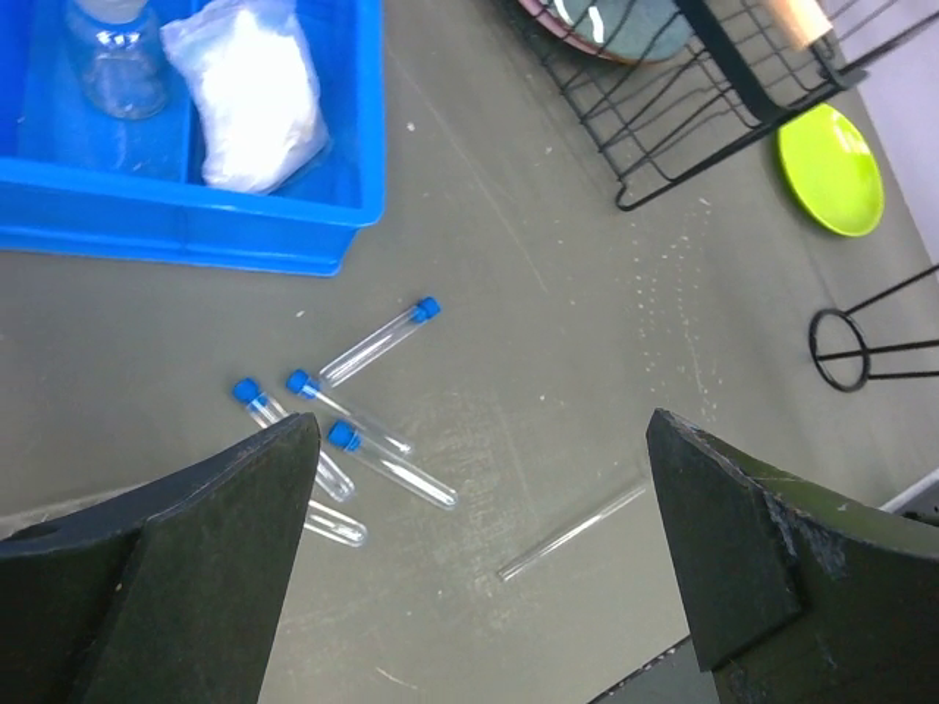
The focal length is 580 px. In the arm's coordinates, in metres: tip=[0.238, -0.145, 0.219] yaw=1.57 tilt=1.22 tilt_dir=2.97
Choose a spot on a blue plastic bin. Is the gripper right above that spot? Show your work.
Blue plastic bin: pixel (96, 184)
Going straight down, the gripper lands at: (337, 485)
Offset right in the image ≈ -0.124 m
Offset up in the image ≈ 0.109 m
Image right, in the arm's axes = (cos(yaw), sin(yaw)) = (cos(1.57), sin(1.57)) = (0.001, 1.000)
Image up, in the arm's axes = (-sin(yaw), cos(yaw)) = (-1.000, 0.001)
Move = offset right × image right + offset up × image up = -0.124 × (0.001, 1.000) + 0.109 × (-1.000, 0.001) = (-0.109, -0.124) m
Target = tip + move = (0.238, -0.145) + (-0.109, -0.124) = (0.129, -0.269) m
Length of the move = √((-0.109)² + (-0.124)²) = 0.165 m
Lined up (within 0.02 m)? 0.165 ≥ 0.02, so no
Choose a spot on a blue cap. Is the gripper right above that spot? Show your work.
Blue cap: pixel (344, 436)
Going straight down, the gripper lands at: (337, 485)
Offset right in the image ≈ 0.000 m
Offset up in the image ≈ 0.026 m
Image right, in the arm's axes = (cos(yaw), sin(yaw)) = (cos(1.57), sin(1.57)) = (0.001, 1.000)
Image up, in the arm's axes = (-sin(yaw), cos(yaw)) = (-1.000, 0.001)
Move = offset right × image right + offset up × image up = 0.000 × (0.001, 1.000) + 0.026 × (-1.000, 0.001) = (-0.026, 0.000) m
Target = tip + move = (0.238, -0.145) + (-0.026, 0.000) = (0.212, -0.145) m
Length of the move = √((-0.026)² + 0.000²) = 0.026 m
Lined up (within 0.02 m)? 0.026 ≥ 0.02, so no
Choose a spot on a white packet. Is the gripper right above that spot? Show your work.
White packet: pixel (239, 52)
Going straight down, the gripper lands at: (337, 485)
Offset right in the image ≈ -0.080 m
Offset up in the image ≈ 0.199 m
Image right, in the arm's axes = (cos(yaw), sin(yaw)) = (cos(1.57), sin(1.57)) = (0.001, 1.000)
Image up, in the arm's axes = (-sin(yaw), cos(yaw)) = (-1.000, 0.001)
Move = offset right × image right + offset up × image up = -0.080 × (0.001, 1.000) + 0.199 × (-1.000, 0.001) = (-0.199, -0.080) m
Target = tip + move = (0.238, -0.145) + (-0.199, -0.080) = (0.039, -0.225) m
Length of the move = √((-0.199)² + (-0.080)²) = 0.214 m
Lined up (within 0.02 m)? 0.214 ≥ 0.02, so no
